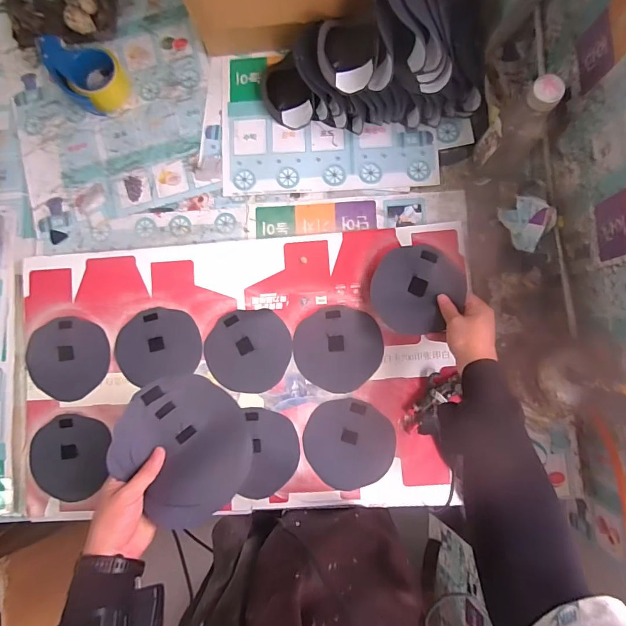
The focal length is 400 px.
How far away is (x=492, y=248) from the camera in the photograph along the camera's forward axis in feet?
2.290

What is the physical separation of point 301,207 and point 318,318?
20.5 cm

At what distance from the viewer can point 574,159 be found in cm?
65.0

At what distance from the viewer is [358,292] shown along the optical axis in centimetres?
68.9

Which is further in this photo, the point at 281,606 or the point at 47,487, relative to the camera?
the point at 47,487

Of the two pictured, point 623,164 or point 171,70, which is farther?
point 171,70

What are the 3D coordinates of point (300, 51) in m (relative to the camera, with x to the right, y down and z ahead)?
(-0.019, -0.416, 0.633)

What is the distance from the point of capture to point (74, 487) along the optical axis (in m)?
0.698

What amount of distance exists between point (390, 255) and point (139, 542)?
527 millimetres

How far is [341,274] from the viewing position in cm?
69.4

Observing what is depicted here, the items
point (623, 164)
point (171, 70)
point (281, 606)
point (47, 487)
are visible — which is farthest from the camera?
point (171, 70)

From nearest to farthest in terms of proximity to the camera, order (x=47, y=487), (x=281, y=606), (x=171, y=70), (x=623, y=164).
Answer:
1. (x=281, y=606)
2. (x=623, y=164)
3. (x=47, y=487)
4. (x=171, y=70)

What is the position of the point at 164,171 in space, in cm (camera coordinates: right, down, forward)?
(-27.7, -26.3, 73.5)

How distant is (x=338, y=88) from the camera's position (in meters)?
0.623

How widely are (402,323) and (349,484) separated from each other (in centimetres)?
28.4

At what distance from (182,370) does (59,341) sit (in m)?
0.236

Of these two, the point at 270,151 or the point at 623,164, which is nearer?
the point at 623,164

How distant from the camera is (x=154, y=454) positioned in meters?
0.517

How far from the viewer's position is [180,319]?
69.5 centimetres

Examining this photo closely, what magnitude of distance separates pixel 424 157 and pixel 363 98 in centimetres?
15.0

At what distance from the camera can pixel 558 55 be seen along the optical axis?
0.675 metres

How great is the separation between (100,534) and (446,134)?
0.790 meters

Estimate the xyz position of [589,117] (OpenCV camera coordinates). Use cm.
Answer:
(42.3, -29.8, 61.3)
